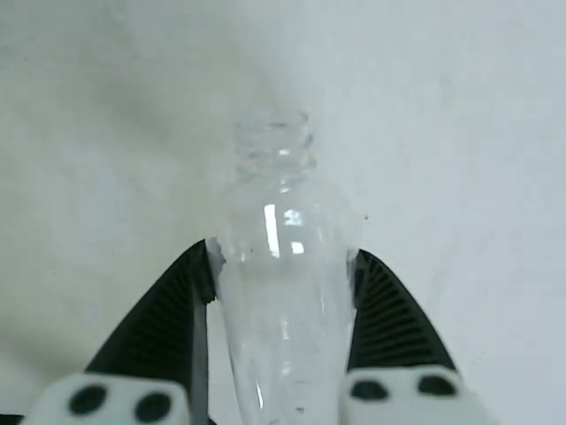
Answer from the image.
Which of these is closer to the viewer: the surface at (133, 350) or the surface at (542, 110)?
The surface at (133, 350).

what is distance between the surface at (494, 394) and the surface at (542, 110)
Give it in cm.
About 15.2cm.

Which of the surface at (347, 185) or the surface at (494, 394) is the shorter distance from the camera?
The surface at (347, 185).

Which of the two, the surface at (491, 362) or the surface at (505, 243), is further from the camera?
The surface at (491, 362).

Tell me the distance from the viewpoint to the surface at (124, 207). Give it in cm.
About 17.5cm.

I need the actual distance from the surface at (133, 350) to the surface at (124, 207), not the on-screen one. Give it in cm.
About 10.0cm.

